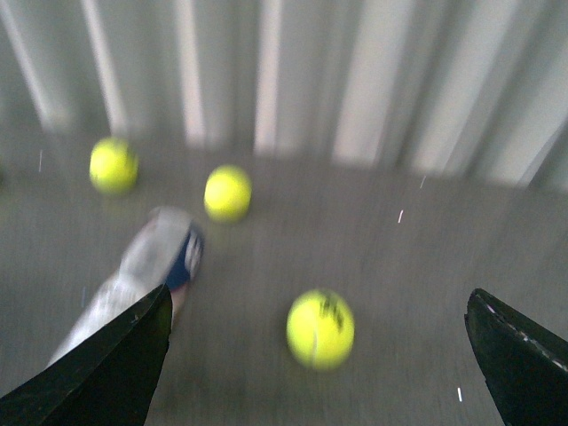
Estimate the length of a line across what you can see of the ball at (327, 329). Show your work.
True size ≈ 6.6 cm
Edges: (287, 329), (353, 329)
Size in the image = 353 − 287 = 66 px
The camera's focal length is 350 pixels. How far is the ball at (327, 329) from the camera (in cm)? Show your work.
Distance from the camera = focal length × true size ÷ size in the image = 350 × 6.6 ÷ 66 = 35.0 cm
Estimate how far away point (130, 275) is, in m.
0.333
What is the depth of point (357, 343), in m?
0.380
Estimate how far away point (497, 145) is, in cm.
67.2
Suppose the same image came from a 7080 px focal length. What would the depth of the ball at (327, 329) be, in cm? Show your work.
Distance from the camera = focal length × true size ÷ size in the image = 7080 × 6.6 ÷ 66 = 708.0 cm
